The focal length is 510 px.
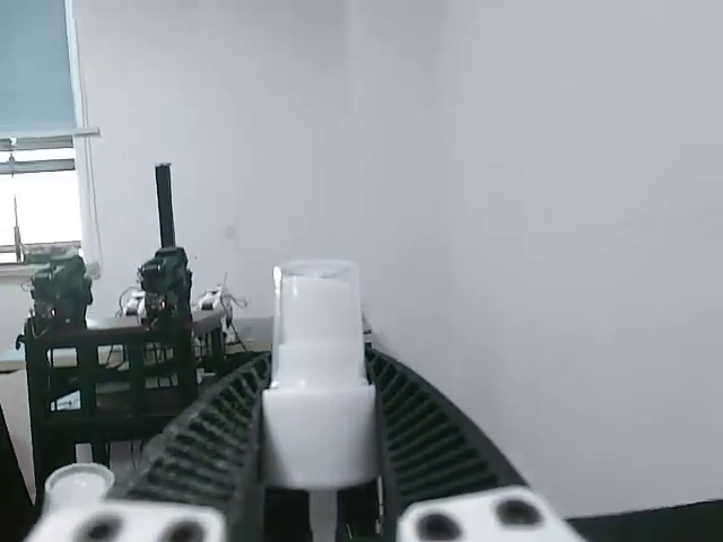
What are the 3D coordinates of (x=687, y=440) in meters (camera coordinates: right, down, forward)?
(0.422, 0.222, 0.651)

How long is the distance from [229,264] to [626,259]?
1.702 metres

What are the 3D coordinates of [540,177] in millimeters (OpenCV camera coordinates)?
(362, -171, 1002)

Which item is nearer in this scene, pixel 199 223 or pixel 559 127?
pixel 559 127

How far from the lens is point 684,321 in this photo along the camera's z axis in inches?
25.75

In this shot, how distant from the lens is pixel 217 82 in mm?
2184

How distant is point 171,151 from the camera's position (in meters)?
2.203

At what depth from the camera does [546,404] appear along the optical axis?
1029mm

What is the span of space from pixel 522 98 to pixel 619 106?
1.003 ft

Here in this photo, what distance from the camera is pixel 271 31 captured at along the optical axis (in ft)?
7.084

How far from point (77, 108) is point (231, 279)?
3.333 feet

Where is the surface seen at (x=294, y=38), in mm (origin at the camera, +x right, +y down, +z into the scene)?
(-252, -947, 2148)

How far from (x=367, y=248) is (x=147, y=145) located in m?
1.051

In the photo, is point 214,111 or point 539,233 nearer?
point 539,233

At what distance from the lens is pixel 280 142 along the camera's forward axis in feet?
7.101

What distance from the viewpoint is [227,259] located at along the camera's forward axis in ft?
7.178

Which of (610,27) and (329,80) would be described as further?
(329,80)

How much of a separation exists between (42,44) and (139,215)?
93.1cm

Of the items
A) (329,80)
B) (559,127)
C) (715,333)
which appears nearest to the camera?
(715,333)

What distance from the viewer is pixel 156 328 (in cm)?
126.1

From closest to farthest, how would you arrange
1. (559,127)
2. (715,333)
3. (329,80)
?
(715,333) → (559,127) → (329,80)

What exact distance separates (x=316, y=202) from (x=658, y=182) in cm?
156.6

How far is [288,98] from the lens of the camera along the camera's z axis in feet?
7.079
